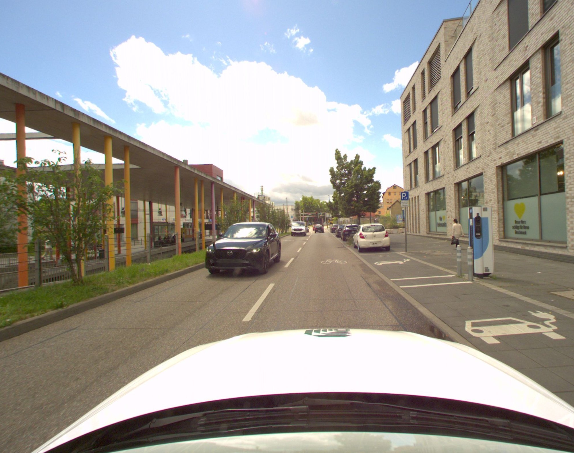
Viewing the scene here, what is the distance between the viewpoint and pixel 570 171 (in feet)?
23.4

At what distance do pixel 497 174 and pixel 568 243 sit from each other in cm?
488

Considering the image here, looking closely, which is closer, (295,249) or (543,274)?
(543,274)

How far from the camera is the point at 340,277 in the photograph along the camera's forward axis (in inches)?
319

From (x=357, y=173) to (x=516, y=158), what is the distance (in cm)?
981

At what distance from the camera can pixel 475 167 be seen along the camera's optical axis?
1331 cm

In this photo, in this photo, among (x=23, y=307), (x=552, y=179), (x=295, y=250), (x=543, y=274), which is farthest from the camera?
(x=295, y=250)

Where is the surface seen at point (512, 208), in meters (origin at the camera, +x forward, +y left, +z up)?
(10.57, -9.53, 0.74)

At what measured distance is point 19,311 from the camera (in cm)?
511

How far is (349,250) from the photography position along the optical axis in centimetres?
1612

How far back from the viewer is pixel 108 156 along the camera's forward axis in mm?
13858

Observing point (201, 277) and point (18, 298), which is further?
point (201, 277)

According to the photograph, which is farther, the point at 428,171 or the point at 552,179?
the point at 428,171

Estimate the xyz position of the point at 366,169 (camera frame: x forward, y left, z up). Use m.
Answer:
(19.94, -5.95, 4.15)

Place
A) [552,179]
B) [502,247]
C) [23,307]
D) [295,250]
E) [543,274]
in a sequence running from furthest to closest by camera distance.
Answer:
1. [295,250]
2. [502,247]
3. [552,179]
4. [543,274]
5. [23,307]

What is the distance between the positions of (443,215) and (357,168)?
7227 mm

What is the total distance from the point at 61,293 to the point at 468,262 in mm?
8996

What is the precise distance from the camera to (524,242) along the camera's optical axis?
948 centimetres

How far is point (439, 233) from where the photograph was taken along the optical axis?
19.0 meters

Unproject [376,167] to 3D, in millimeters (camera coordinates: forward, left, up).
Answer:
(18056, -6051, 3905)

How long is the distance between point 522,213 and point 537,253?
6.32 feet

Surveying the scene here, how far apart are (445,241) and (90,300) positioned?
1756 centimetres

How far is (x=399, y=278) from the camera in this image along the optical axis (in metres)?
7.28
